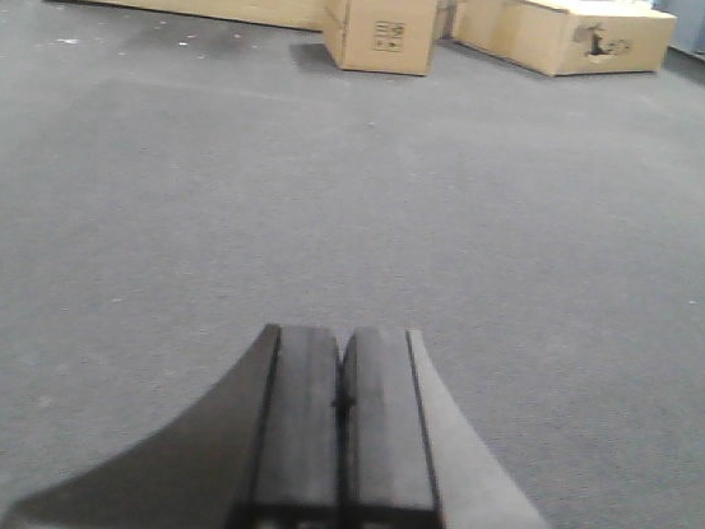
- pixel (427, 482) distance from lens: 8.2 centimeters
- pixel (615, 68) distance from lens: 96.8 centimeters
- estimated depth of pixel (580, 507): 25.9 centimeters
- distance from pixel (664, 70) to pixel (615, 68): 13.9 centimeters
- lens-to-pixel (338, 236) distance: 42.3 centimeters
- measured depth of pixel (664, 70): 104.7 centimeters
